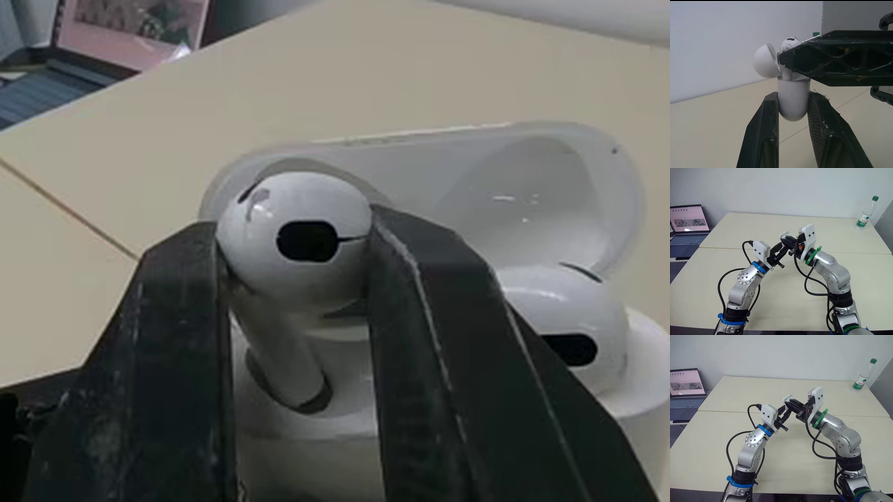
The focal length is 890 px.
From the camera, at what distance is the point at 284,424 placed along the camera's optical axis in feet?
0.340

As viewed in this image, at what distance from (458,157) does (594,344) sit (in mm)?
27

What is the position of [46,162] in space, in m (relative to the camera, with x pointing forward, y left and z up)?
(0.602, 0.204, 0.062)

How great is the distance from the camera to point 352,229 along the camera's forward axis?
3.68 inches

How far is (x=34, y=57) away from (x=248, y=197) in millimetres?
1132

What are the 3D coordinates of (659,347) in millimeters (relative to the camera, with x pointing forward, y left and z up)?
(113, -38, -11)

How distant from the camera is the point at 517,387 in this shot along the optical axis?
70 mm

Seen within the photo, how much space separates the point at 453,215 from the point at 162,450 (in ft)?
0.202

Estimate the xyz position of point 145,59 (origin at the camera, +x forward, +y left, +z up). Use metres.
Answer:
(0.908, 0.201, 0.203)

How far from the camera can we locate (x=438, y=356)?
0.072 metres

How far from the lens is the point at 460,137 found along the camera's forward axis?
116 millimetres

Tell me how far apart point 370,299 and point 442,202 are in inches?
1.13

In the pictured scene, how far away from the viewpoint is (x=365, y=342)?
9.9 centimetres

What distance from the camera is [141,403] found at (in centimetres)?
6.6

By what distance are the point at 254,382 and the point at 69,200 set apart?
0.471 m

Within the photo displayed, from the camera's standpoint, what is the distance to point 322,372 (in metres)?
0.101

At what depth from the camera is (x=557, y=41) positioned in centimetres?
67.3
